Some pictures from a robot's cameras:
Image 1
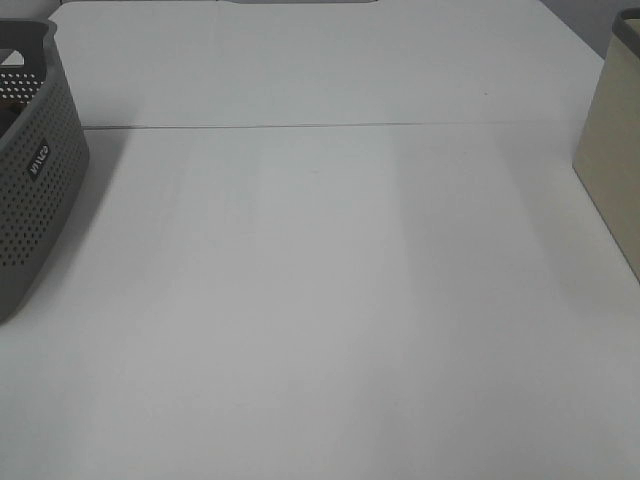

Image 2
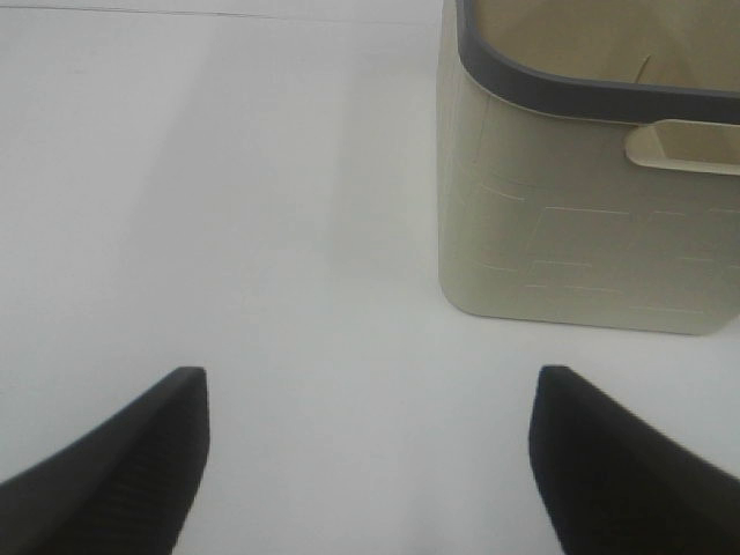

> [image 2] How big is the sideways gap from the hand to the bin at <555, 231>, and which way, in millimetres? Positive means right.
111
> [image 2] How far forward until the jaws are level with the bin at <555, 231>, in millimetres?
212
